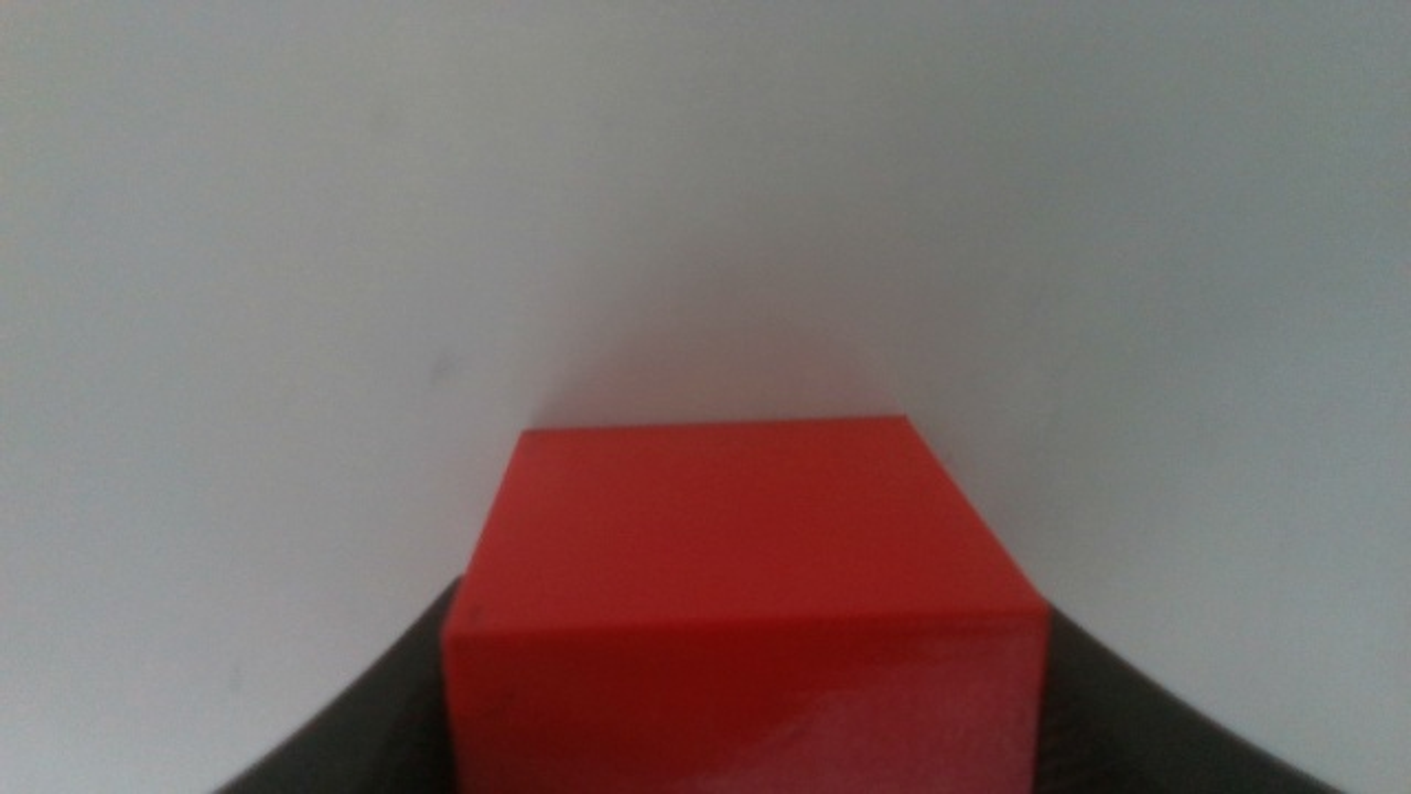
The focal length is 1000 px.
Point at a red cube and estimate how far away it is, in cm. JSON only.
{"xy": [746, 620], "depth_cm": 8.5}
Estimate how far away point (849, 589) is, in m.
0.090
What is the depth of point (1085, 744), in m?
0.082
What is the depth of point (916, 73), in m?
0.124
